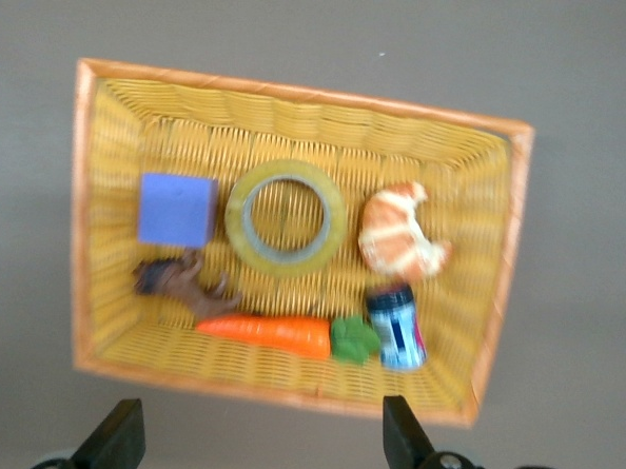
The yellow basket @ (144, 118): left or right of the hand? -> left
Need the left-right offset of the tape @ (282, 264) wrt the fingertips. -> right 5 mm
At what distance from the camera does the yellow basket appear? -> 398 mm
What is the depth value of the tape? -> 387 mm
